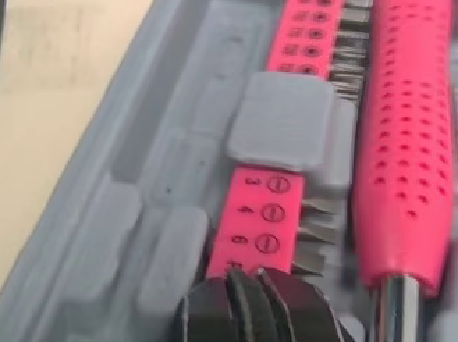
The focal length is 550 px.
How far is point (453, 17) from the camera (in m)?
0.160
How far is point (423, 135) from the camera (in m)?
0.127
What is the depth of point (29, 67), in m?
0.184
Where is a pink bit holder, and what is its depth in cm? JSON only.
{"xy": [259, 221], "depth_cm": 11.8}
